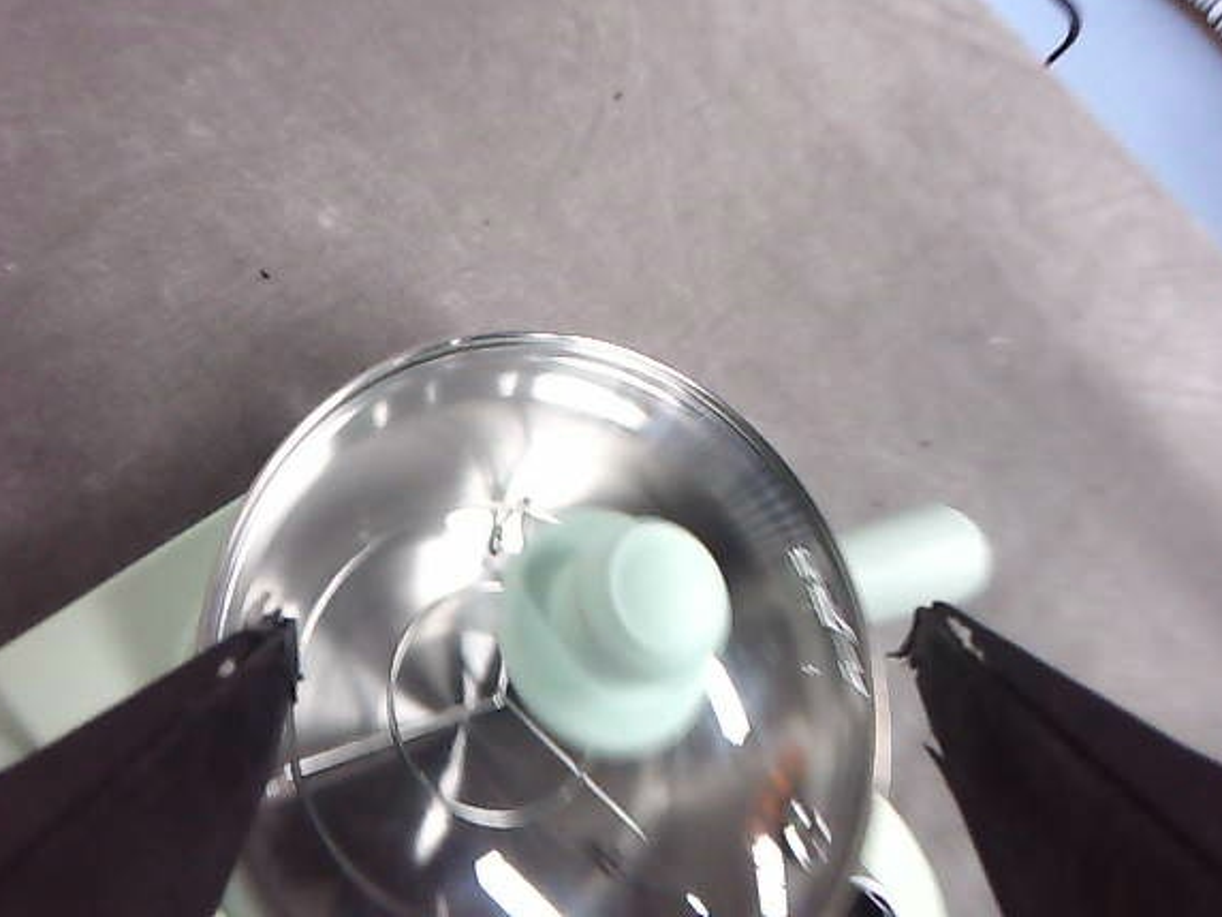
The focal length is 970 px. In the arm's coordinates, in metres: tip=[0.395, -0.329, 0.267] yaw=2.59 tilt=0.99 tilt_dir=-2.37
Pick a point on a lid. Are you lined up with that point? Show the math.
Lid: pixel (490, 477)
Spot straight below the gripper: (431, 814)
Gap right in the image ~ 0.004 m
Gap up in the image ~ 0.077 m
Image right, in the arm's axes = (cos(yaw), sin(yaw)) = (cos(2.59), sin(2.59)) = (-0.852, 0.524)
Image up, in the arm's axes = (-sin(yaw), cos(yaw)) = (-0.524, -0.852)
Move = gap right * image right + gap up * image up = 0.004 * (-0.852, 0.524) + 0.077 * (-0.524, -0.852) = (-0.044, -0.064) m
Goal = tip + move = (0.395, -0.329) + (-0.044, -0.064) = (0.351, -0.393) m
Length of the move = sqrt((-0.044)**2 + (-0.064)**2) = 0.078 m
Lined up (within 0.02 m)? 0.078 >= 0.02, so no
